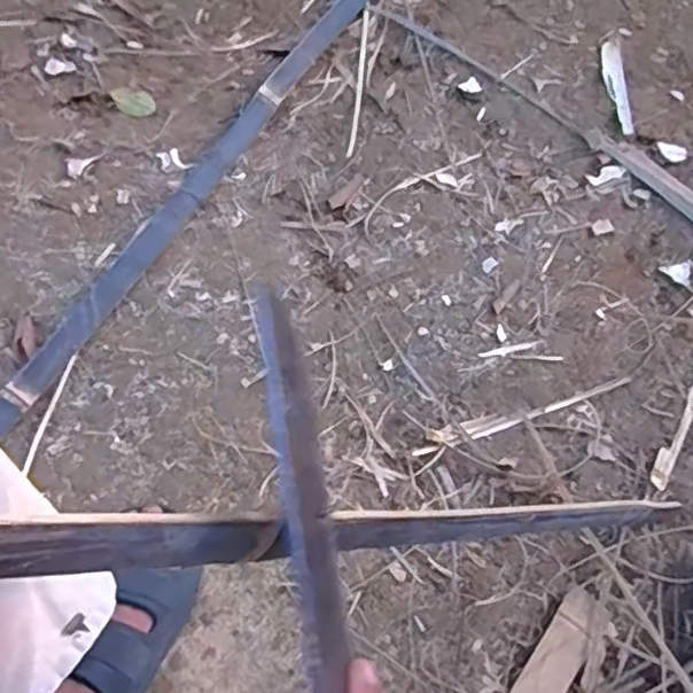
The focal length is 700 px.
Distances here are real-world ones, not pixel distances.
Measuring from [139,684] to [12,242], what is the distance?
0.496m

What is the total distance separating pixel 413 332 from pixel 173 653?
1.286 feet

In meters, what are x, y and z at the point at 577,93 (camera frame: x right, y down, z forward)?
(0.304, -0.333, 0.920)

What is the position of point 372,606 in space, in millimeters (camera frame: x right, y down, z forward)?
(24, 240, 645)

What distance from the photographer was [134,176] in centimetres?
83.5

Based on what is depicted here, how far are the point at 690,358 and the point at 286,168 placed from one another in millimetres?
517

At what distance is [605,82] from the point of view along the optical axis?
0.929 m

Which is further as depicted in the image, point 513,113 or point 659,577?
point 513,113

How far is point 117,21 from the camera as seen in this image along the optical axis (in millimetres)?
942

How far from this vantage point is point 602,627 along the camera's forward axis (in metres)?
0.643

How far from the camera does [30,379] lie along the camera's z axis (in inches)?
27.37

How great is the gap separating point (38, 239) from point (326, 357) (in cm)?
35.6

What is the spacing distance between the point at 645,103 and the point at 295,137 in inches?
18.15

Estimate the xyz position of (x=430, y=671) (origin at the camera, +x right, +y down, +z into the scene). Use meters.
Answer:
(0.075, 0.291, 0.624)

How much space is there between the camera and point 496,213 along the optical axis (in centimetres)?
83.3

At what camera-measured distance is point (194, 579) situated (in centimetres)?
63.0

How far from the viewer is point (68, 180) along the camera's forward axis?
0.828m

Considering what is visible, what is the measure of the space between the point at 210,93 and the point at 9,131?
0.815ft

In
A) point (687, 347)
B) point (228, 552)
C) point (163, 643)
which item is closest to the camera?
point (228, 552)

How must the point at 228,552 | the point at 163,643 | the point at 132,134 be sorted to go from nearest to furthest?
1. the point at 228,552
2. the point at 163,643
3. the point at 132,134

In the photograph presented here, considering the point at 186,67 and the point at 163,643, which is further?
the point at 186,67

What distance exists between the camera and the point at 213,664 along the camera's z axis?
614 millimetres
